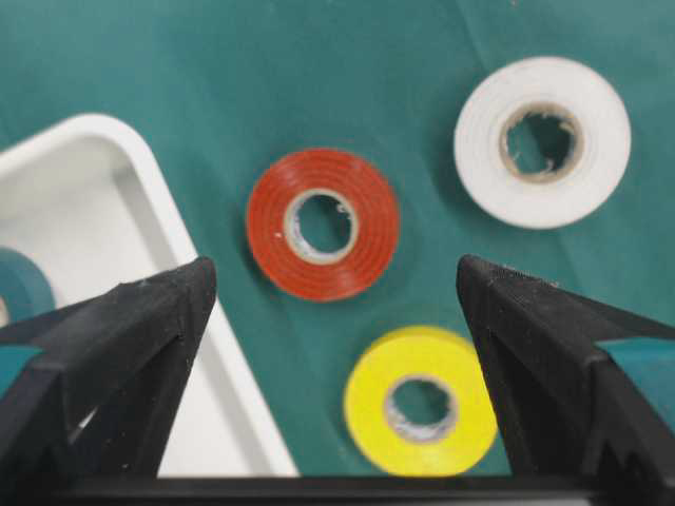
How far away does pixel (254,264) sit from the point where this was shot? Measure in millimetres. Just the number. 351
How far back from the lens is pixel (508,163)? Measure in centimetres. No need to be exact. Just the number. 30
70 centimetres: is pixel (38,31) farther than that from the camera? no
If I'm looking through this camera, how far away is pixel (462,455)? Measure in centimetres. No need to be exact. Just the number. 33
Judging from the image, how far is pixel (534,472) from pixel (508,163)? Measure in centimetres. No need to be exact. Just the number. 20
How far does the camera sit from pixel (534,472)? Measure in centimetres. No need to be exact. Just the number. 12
